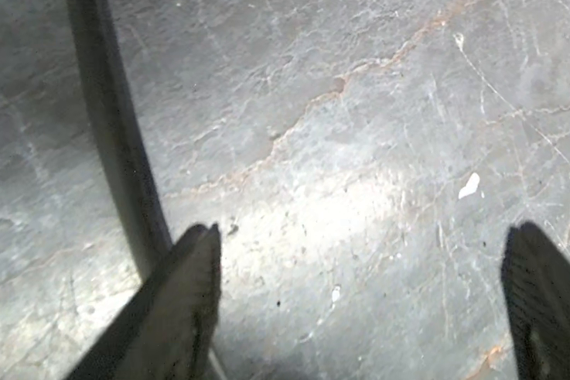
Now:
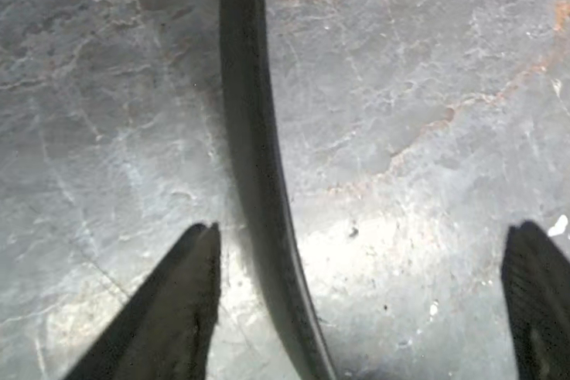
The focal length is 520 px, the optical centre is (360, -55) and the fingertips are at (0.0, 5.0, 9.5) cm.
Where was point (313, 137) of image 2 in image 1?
[171, 131]
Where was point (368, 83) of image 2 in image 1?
[237, 63]
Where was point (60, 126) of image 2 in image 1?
out of view
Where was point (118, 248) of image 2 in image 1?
out of view
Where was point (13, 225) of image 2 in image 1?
out of view
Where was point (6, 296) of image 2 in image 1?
out of view
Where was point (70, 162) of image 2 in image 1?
out of view
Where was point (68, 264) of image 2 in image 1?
out of view
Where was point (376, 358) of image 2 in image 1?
[271, 359]
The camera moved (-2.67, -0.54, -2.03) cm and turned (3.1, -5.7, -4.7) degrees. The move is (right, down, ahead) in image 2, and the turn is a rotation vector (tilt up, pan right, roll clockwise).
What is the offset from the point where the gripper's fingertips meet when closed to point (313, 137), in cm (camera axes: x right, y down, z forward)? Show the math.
Same point in image 1: (171, 131)
Lens distortion: small
Corrected for the turn = (171, 131) rotated by (-3.1, 5.7, 4.7) degrees = (209, 143)
Disparity in x = 209 − 313 = -104 px
Pixels from centre = 209 − 360 = -151 px
Depth = (focal length × move right − pixels from centre × move ahead) ÷ disparity = (520 × (-2.67) − (-151) × (-2.03)) ÷ (-104) = (-1388.4 − 306.53) ÷ (-104) = -1694.93 ÷ (-104) = 16.3 cm
Right of the camera ≈ -1.5 cm
Down from the camera ≈ 5.6 cm
From the fingertips = (right, down, depth) − fingertips = (-1.5, 5.6, 16.3) − (0.0, 5.0, 9.5) = (-1.5, 0.6, 6.8) cm
If I closed now, would that point be between the fingertips? no
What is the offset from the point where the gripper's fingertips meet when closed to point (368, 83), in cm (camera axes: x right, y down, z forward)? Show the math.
Same point in image 1: (237, 63)
Lens distortion: small
Corrected for the turn = (237, 63) rotated by (-3.1, 5.7, 4.7) degrees = (279, 82)
Disparity in x = 279 − 368 = -89 px
Pixels from centre = 279 − 360 = -81 px
Depth = (focal length × move right − pixels from centre × move ahead) ÷ disparity = (520 × (-2.67) − (-81) × (-2.03)) ÷ (-89) = (-1388.4 − 164.43) ÷ (-89) = -1552.83 ÷ (-89) = 17.4 cm
Right of the camera ≈ 0.3 cm
Down from the camera ≈ 4.3 cm
From the fingertips = (right, down, depth) − fingertips = (0.3, 4.3, 17.4) − (0.0, 5.0, 9.5) = (0.3, -0.7, 7.9) cm
If I closed now, would that point be between the fingertips? no
